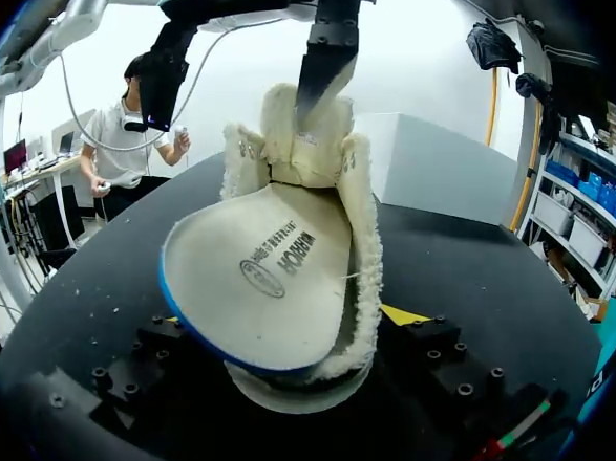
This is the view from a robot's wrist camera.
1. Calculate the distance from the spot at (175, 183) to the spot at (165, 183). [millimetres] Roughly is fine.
About 22 mm, straight-line.
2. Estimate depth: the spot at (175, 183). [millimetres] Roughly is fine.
I'd say 324 mm.
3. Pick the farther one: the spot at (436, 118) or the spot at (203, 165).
The spot at (436, 118) is deeper.
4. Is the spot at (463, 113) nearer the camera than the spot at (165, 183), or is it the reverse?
It's the spot at (165, 183).
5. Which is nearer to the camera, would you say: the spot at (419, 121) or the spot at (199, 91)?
The spot at (419, 121), I think.
